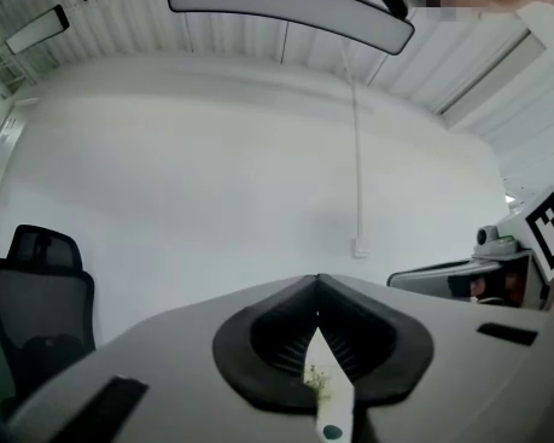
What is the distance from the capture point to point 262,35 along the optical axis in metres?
0.837

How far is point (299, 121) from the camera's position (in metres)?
0.987

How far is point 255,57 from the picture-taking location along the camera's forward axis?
101.1 centimetres

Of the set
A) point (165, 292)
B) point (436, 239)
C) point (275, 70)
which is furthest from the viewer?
point (275, 70)

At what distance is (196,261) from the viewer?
79.1cm

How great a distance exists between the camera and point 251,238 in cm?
83.4

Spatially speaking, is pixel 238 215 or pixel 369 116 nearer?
pixel 238 215

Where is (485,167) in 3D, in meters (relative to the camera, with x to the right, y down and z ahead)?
(2.179, -0.501, 1.082)

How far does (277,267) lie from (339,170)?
608 mm

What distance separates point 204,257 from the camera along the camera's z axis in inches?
31.37

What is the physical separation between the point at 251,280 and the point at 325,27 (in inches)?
45.35

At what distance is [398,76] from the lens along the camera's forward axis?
2.910ft

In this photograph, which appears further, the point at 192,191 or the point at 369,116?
the point at 369,116

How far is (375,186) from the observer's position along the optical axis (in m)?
0.940

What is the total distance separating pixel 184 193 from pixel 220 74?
86.9 centimetres

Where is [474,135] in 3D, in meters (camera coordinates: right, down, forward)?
(2.141, -0.888, 1.112)

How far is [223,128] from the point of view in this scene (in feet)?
3.059

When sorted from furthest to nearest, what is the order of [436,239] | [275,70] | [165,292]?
[275,70] → [436,239] → [165,292]

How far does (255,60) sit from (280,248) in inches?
50.46

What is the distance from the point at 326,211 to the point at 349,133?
1.848 ft

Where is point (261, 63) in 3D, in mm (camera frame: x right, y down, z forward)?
(-170, -1113, 1034)

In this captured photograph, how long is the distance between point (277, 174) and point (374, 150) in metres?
0.664
